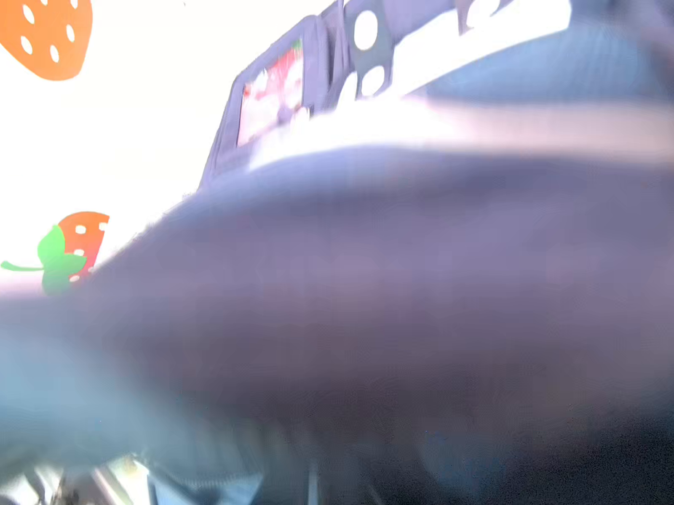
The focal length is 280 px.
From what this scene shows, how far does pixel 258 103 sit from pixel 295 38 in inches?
2.50

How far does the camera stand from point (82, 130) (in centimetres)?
45.1

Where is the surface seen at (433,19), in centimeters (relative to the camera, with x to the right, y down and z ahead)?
(5.1, -11.8, 15.5)

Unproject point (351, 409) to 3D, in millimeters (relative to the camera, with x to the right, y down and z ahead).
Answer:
(4, 45, 88)

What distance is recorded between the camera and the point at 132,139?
1.706 feet

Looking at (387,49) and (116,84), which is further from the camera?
(116,84)

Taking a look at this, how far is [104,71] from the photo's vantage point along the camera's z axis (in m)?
0.466

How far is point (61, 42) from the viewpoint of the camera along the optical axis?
0.412m

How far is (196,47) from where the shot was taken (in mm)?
460

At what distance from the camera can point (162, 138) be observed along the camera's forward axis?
0.440m

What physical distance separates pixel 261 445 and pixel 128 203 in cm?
49.9

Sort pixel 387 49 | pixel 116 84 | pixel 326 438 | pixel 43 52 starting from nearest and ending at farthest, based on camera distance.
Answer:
1. pixel 326 438
2. pixel 387 49
3. pixel 43 52
4. pixel 116 84

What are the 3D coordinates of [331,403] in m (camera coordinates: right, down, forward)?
(-0.002, 0.043, 0.088)

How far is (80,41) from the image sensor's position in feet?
1.417

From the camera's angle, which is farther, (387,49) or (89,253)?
(89,253)

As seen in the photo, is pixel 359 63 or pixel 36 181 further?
pixel 36 181

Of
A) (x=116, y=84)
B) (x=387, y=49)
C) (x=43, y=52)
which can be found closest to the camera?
(x=387, y=49)

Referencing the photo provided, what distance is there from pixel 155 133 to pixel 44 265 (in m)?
0.280

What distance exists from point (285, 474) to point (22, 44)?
64.9 centimetres

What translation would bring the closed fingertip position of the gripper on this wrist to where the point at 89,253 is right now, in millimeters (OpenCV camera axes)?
(-452, -47, 392)

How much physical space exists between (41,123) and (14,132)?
0.037 meters

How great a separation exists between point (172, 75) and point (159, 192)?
220 millimetres

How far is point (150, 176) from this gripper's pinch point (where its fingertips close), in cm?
47.5

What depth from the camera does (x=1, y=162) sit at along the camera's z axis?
37.4 cm

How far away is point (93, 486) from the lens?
31.3 centimetres

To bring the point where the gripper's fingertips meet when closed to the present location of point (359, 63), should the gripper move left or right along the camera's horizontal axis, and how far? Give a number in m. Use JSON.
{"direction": "right", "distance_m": 0.024}
